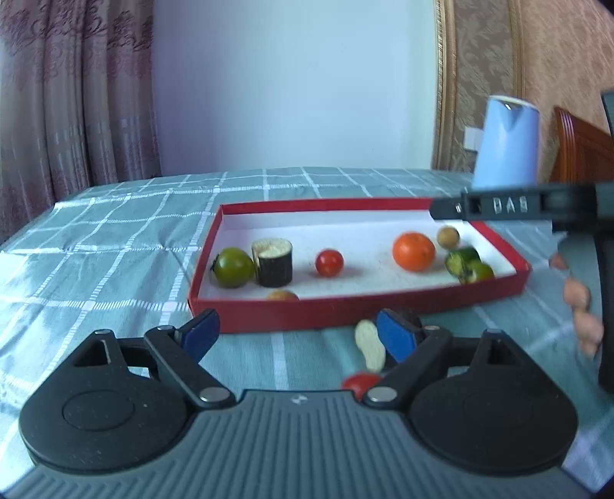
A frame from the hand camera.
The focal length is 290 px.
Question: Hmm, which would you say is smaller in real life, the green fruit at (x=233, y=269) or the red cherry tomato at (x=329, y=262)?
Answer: The red cherry tomato.

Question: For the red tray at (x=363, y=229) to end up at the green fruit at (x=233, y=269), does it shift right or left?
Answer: Left.

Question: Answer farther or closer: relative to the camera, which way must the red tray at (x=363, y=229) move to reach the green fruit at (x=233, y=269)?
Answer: Closer.

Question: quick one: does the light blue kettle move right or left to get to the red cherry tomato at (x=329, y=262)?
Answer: Left.

